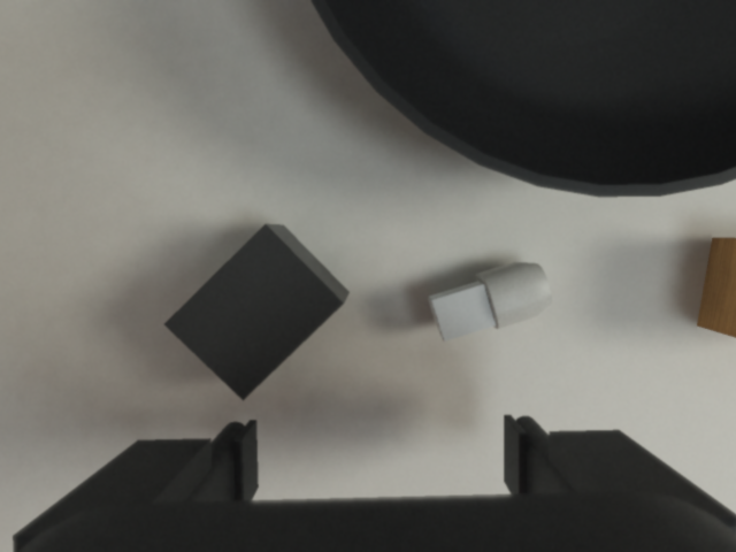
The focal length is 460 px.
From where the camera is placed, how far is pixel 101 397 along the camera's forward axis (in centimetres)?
17.2

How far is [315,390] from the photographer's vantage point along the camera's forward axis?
6.67 inches

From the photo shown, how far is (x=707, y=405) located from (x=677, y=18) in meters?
0.137

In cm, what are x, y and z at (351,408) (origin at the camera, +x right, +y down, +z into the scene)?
(-0.6, 4.9, 17.0)

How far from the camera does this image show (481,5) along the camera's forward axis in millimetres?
151

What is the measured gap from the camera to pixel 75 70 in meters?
0.161

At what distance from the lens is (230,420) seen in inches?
6.75

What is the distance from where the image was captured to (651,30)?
150 mm

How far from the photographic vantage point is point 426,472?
172 mm

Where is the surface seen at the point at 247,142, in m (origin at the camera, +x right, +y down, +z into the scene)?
(-0.041, -0.046, 0.161)

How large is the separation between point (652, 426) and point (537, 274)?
79mm

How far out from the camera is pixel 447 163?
0.526 feet

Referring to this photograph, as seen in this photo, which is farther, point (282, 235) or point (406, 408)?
point (406, 408)

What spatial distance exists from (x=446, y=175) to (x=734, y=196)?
103 millimetres

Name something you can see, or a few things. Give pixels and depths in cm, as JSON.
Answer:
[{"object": "block", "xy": [258, 308], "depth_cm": 14.0}, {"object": "plug", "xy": [492, 300], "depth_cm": 14.6}]

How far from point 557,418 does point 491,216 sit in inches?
3.09
